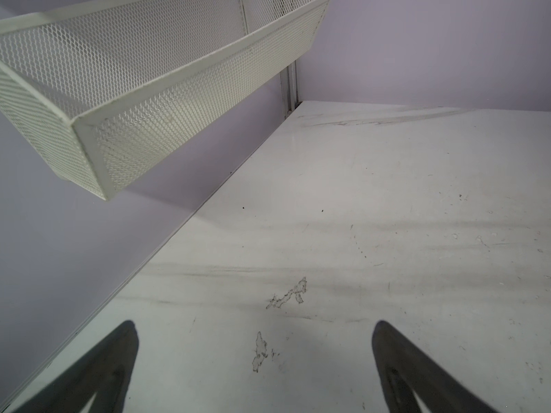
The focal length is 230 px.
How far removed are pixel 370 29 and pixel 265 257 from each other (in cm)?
43.0

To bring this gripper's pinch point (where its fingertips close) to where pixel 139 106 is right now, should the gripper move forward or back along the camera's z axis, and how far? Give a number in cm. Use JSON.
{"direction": "forward", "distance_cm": 2.9}

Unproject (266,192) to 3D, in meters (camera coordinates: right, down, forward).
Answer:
(-0.015, -0.019, 0.341)

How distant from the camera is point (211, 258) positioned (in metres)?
0.273

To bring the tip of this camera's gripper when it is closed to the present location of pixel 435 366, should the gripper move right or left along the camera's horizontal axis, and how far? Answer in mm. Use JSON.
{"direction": "right", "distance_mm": 56}

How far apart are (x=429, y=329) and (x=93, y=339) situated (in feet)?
1.014

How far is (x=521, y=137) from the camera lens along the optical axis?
343mm

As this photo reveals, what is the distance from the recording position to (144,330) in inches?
8.79

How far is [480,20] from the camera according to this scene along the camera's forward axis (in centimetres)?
36.6

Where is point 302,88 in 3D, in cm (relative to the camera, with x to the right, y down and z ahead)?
(6.1, -26.4, 55.8)

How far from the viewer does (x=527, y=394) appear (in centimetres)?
16.6

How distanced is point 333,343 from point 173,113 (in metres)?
0.207

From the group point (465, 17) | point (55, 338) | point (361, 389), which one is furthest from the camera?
point (465, 17)

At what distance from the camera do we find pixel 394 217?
0.912ft

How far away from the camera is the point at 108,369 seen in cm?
7.3

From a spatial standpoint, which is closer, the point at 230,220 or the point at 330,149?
the point at 230,220

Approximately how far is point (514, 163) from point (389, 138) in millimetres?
144

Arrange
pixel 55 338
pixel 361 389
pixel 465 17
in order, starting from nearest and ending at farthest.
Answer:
1. pixel 361 389
2. pixel 55 338
3. pixel 465 17

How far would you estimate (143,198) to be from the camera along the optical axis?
306 millimetres

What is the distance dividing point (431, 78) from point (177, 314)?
0.532 metres

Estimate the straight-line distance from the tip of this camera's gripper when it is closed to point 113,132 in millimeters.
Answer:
120

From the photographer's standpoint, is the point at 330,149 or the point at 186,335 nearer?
the point at 186,335

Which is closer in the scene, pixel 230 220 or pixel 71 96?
pixel 71 96

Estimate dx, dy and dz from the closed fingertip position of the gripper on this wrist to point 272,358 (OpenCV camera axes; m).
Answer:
(0.005, 0.068, 0.100)

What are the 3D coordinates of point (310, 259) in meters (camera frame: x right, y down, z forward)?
(0.036, 0.053, 0.254)

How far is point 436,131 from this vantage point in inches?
15.00

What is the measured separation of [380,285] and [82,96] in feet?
1.052
